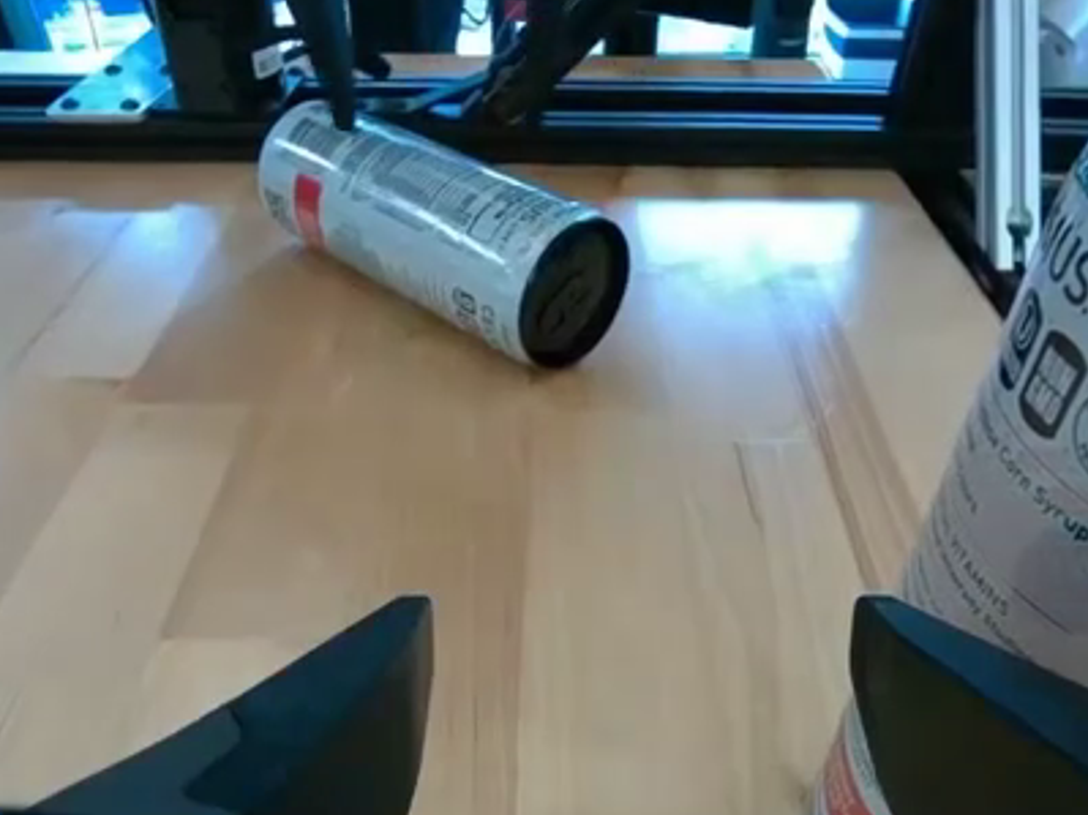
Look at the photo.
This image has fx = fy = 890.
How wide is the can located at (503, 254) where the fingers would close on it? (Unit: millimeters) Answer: 53
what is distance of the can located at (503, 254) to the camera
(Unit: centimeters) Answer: 28.6
